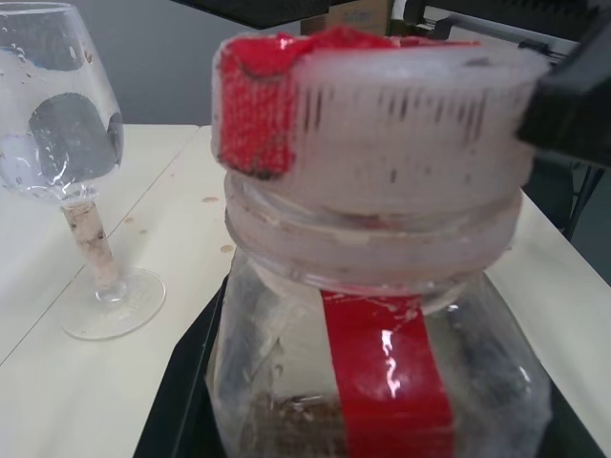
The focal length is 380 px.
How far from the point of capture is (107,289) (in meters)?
0.26

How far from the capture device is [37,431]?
193 mm

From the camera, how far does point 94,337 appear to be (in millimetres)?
241

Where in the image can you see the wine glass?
[69,161]

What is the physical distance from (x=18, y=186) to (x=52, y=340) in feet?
0.35

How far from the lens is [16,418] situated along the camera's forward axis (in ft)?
0.65

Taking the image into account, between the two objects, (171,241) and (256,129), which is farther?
(171,241)

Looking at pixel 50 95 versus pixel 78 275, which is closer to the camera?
pixel 50 95

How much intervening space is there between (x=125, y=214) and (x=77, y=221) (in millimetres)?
157

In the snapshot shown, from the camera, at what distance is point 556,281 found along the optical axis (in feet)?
0.92

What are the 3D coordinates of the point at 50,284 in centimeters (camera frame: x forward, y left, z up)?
(28.5, 19.4, -4.1)

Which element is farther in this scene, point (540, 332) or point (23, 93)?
point (540, 332)

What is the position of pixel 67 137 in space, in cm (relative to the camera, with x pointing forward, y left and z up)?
(18.4, 11.7, 4.7)

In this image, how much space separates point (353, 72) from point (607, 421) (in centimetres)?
23.8

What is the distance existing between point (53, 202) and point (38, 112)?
0.165 ft

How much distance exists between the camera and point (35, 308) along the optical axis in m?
0.26

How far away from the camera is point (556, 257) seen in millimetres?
304

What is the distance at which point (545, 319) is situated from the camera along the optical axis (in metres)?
0.25
